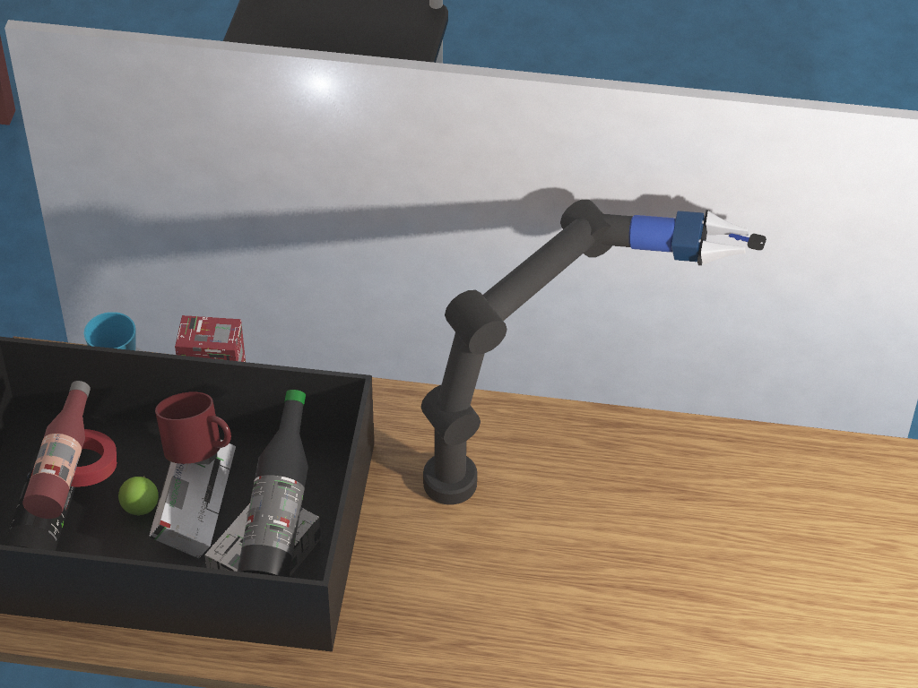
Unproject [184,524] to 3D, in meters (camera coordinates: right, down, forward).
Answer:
(-0.419, 0.275, 3.207)

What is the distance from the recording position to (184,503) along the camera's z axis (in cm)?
322.9

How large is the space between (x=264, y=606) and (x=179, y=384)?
44.5 centimetres

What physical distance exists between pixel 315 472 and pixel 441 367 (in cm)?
53.5

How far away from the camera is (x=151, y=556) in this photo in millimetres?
3241

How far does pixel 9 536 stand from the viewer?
3.19 m

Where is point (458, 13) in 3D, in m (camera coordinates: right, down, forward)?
(-0.001, -0.802, 5.110)

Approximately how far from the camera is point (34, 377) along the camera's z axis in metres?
3.37

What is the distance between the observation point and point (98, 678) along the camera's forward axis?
12.671ft

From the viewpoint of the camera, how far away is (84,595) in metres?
3.10

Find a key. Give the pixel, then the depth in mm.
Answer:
[751, 240], 3306 mm

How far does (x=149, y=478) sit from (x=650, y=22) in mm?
2229

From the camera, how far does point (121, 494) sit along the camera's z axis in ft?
10.70

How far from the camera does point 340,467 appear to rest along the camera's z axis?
11.018 feet

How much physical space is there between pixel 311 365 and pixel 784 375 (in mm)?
861

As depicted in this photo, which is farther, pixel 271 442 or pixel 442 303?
pixel 442 303

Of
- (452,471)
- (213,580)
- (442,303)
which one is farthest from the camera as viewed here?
(442,303)

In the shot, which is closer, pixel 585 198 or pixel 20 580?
pixel 20 580
